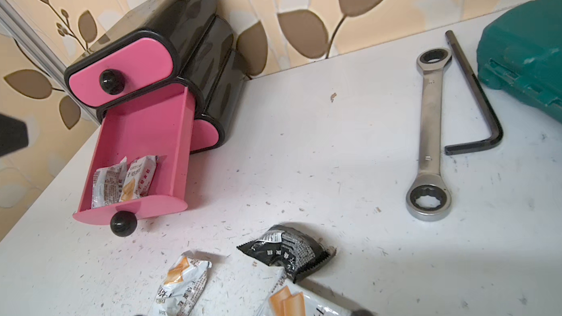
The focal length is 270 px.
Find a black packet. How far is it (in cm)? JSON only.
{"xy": [285, 248], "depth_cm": 24.6}
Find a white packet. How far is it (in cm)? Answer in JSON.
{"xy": [181, 288], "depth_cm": 28.4}
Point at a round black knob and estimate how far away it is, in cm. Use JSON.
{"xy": [111, 77], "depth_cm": 35.3}
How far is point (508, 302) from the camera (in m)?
0.179
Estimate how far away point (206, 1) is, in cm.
41.3
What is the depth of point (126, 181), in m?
0.356
